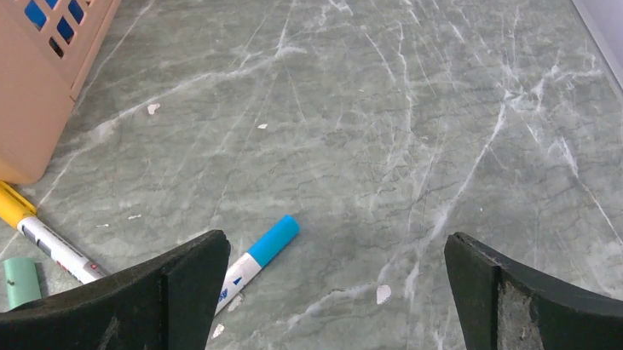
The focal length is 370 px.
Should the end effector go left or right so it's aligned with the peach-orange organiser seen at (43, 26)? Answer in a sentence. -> The answer is left.
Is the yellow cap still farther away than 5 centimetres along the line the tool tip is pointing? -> No.
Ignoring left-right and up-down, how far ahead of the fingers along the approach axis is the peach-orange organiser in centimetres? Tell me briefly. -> About 13.9 centimetres.
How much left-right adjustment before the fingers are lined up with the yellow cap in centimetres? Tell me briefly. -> About 17.7 centimetres left, I think.
